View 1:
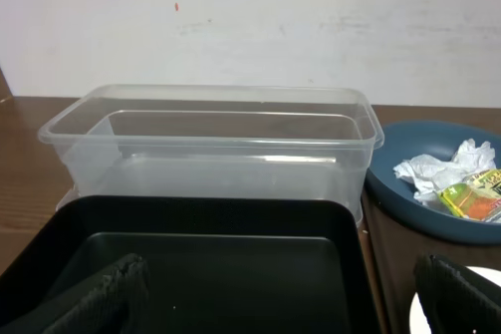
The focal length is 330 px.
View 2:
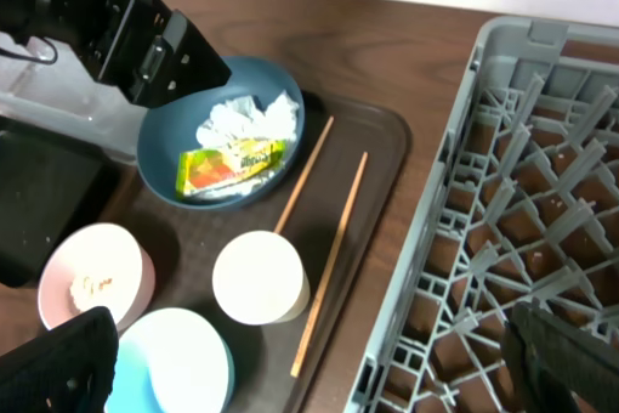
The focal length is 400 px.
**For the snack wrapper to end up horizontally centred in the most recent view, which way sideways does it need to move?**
right

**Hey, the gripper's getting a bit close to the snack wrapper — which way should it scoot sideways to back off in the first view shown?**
left

